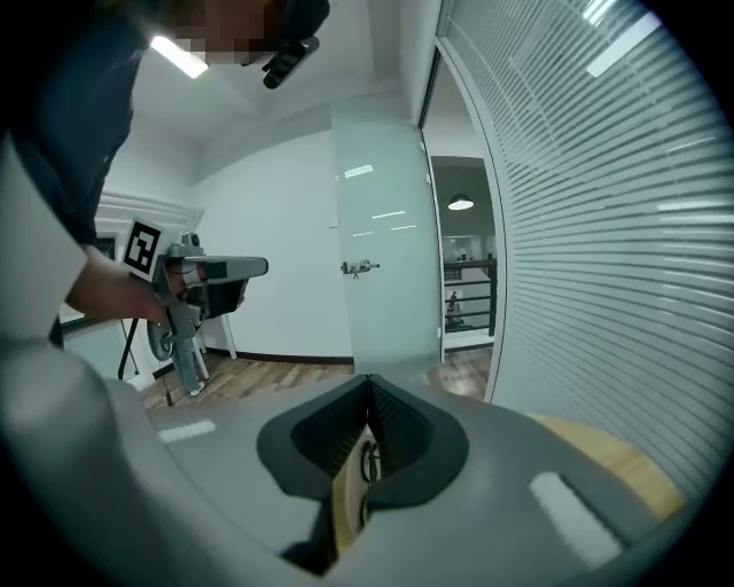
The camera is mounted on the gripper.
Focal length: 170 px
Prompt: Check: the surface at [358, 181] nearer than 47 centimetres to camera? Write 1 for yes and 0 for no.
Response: 0

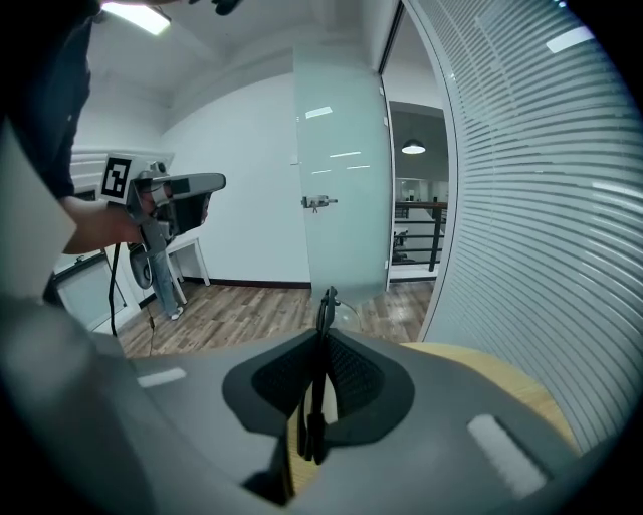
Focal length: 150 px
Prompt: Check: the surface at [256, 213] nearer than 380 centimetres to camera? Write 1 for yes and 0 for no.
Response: 1

